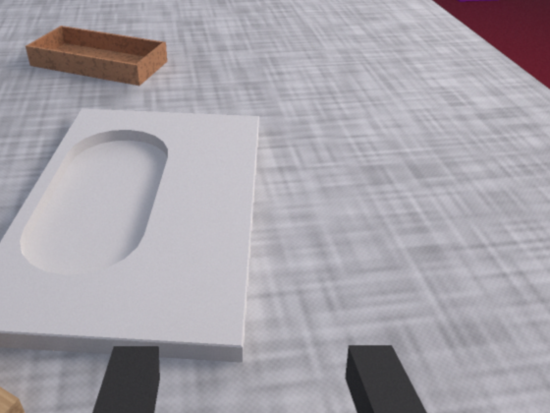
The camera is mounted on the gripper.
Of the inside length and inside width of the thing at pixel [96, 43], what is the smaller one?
36 mm

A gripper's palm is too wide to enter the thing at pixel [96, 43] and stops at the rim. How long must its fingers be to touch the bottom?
12 mm

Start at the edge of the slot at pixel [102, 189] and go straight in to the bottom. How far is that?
6 mm

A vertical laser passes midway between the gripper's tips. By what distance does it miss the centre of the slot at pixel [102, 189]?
120 mm

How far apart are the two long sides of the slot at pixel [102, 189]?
49 mm

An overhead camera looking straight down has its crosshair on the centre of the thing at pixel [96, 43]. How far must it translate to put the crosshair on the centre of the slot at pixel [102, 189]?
157 mm

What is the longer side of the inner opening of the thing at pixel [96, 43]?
79 mm

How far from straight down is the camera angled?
52 degrees

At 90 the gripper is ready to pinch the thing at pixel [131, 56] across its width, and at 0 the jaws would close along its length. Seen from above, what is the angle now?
21 degrees

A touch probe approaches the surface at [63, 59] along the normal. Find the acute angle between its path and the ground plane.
0 degrees

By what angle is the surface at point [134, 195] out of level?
0 degrees

